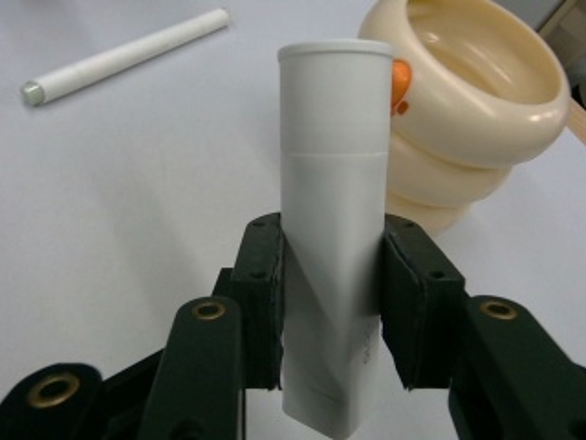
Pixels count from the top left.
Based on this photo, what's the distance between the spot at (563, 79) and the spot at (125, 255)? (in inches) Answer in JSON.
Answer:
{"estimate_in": 8.4}
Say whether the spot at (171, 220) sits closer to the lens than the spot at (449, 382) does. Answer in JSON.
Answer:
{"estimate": false}
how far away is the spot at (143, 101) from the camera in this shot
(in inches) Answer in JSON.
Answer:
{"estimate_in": 9.1}
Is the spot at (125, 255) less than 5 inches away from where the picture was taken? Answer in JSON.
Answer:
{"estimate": false}
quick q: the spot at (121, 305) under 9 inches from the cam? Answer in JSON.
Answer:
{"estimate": true}
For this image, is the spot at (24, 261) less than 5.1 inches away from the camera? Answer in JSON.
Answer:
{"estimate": false}
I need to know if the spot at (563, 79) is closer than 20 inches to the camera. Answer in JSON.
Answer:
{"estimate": true}
